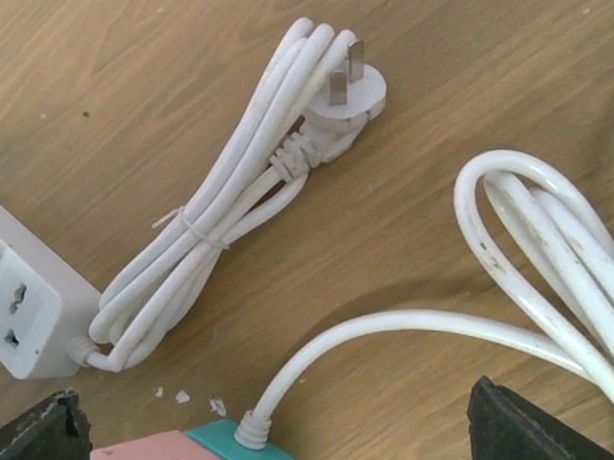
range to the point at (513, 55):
219 millimeters
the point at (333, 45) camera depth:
207 millimeters
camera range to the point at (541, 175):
181 millimeters
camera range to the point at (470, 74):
225 millimeters
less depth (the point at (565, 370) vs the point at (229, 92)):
The point at (565, 370)
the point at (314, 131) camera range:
224 millimeters
